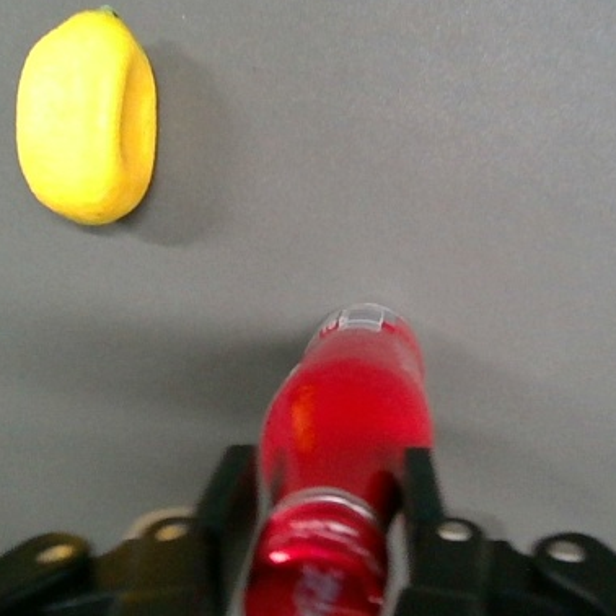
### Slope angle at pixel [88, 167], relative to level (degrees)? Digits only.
23

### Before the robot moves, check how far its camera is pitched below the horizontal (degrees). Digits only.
78

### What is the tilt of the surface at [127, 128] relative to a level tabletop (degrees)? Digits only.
86

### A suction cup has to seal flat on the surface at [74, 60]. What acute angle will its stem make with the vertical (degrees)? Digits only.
15

